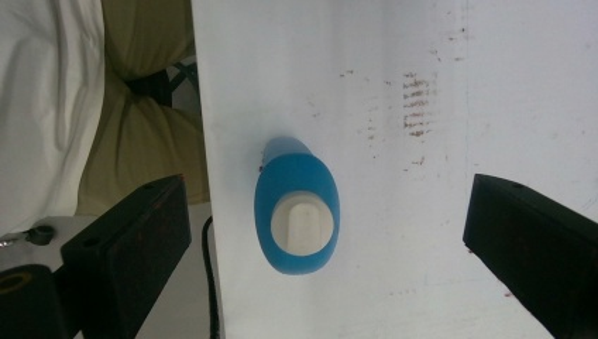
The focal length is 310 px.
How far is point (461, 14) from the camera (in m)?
0.339
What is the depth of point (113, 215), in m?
0.070
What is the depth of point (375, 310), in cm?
37.8
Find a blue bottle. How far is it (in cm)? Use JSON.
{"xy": [298, 215], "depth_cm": 14.8}
